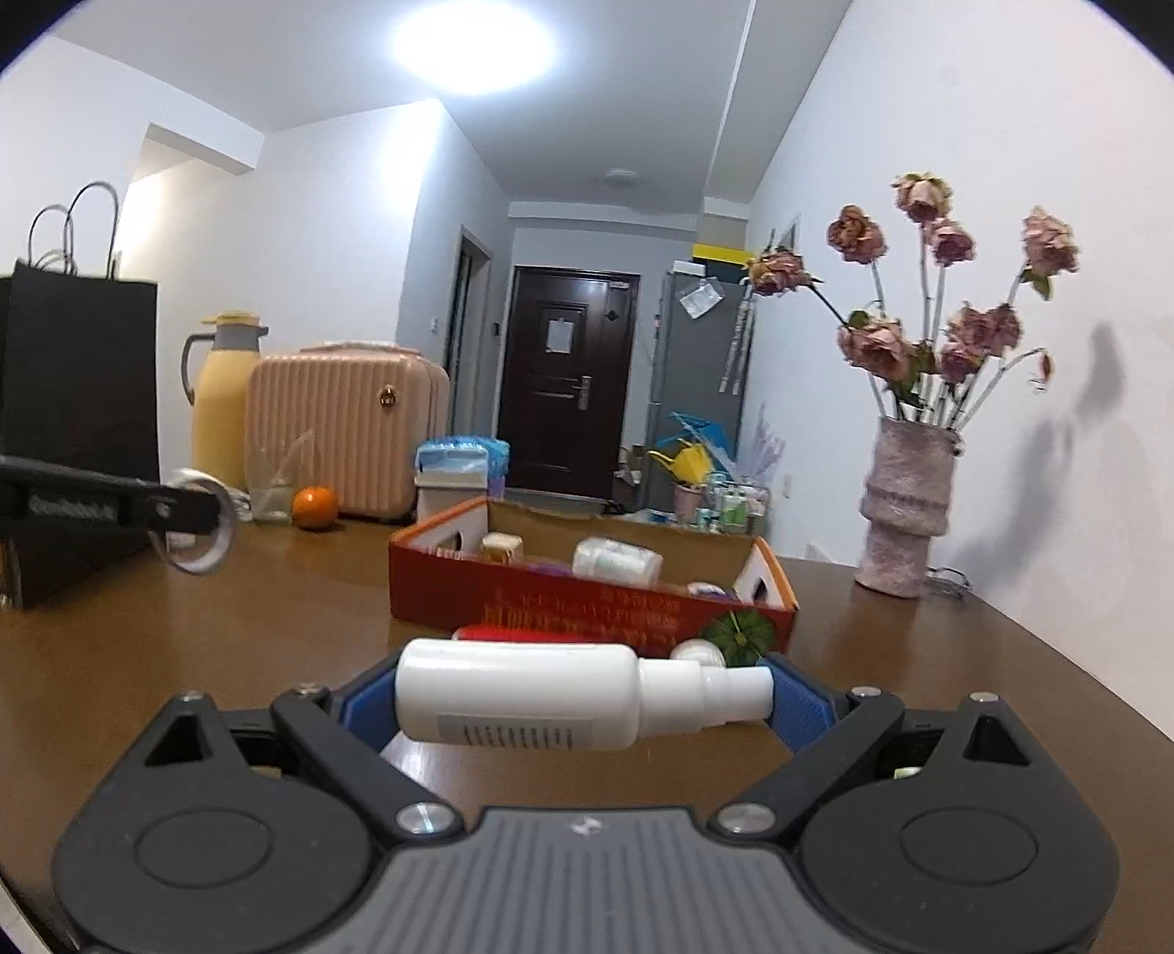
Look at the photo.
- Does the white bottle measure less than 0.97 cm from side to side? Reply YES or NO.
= NO
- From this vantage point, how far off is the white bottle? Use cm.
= 11.0
